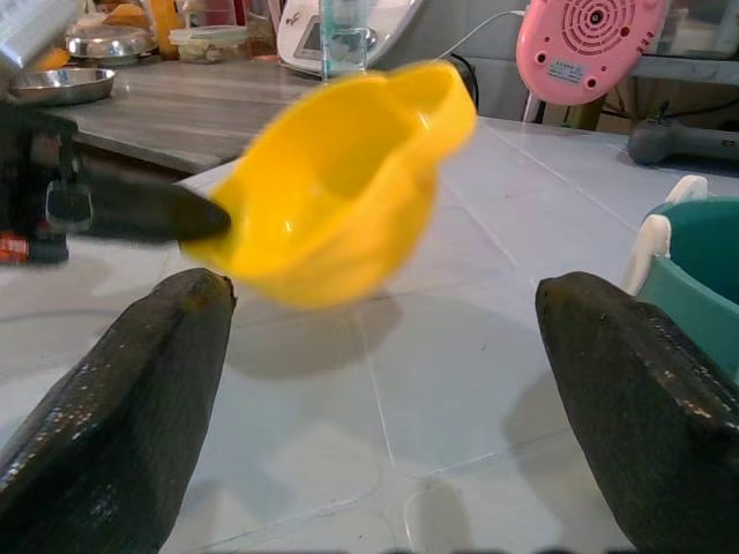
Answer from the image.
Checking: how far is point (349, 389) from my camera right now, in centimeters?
Depth: 20.1 centimeters.
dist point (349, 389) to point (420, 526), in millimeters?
Roughly 65 millimeters.
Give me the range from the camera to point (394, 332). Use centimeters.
About 23.3 centimeters from the camera.
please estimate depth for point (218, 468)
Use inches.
That's 6.6 inches.
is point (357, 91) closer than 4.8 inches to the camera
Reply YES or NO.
NO
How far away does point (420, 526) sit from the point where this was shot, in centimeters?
Close to 15.0 centimeters.
